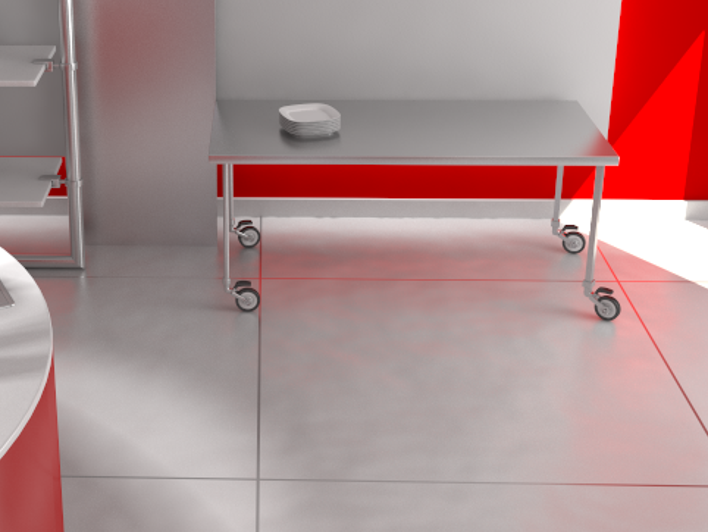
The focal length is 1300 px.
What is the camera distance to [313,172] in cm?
611

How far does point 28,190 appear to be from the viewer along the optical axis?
17.3ft

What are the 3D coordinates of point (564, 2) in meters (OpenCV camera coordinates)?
(0.88, -1.11, 5.54)

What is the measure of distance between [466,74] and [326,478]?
2154mm

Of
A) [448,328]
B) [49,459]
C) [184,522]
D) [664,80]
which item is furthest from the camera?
[664,80]

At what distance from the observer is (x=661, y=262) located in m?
5.84

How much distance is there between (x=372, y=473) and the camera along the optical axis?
167 inches

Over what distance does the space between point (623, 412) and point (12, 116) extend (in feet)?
9.29

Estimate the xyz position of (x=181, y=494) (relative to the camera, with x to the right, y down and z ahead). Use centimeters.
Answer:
(-54, 71, 408)

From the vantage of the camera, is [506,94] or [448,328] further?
[506,94]

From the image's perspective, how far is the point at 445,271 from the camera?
18.6ft

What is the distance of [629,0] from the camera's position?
586 centimetres

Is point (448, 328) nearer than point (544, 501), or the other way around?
point (544, 501)

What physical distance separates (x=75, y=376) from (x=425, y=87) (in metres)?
2.01

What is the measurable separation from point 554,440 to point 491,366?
0.52 meters

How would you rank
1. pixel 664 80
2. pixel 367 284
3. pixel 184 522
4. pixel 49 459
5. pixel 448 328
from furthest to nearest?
pixel 664 80, pixel 367 284, pixel 448 328, pixel 184 522, pixel 49 459

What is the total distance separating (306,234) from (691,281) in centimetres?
166

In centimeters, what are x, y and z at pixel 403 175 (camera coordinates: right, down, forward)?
(23, -42, 614)

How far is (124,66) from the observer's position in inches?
215

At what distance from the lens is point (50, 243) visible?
5.80 meters

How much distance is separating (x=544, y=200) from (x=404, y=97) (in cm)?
96

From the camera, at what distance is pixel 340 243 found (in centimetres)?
591

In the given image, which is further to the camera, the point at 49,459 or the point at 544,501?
the point at 544,501
